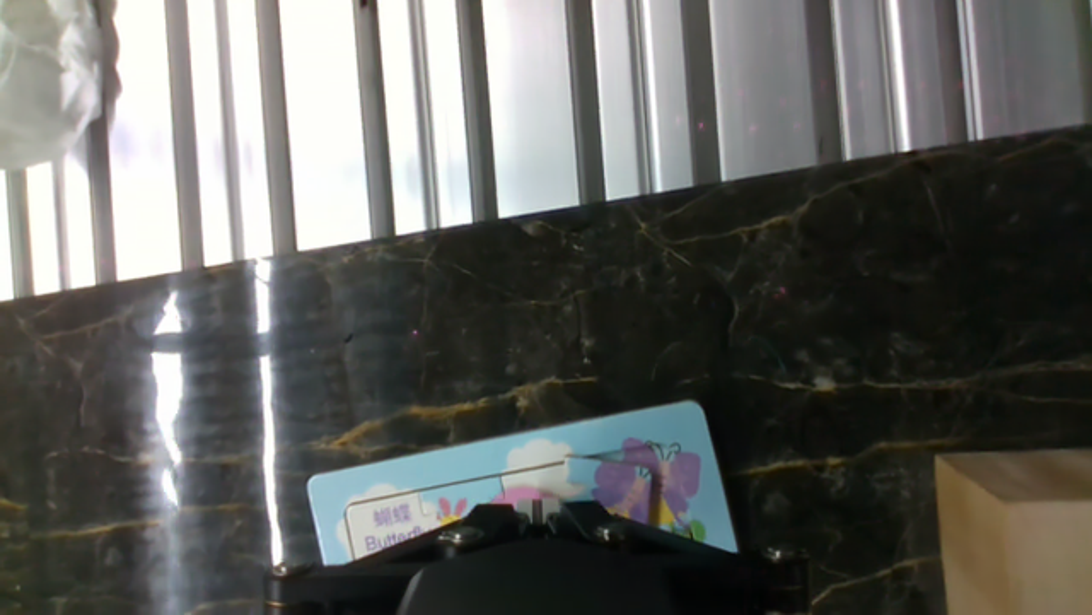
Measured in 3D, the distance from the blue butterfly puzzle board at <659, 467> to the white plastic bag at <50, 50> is 28.2 cm.
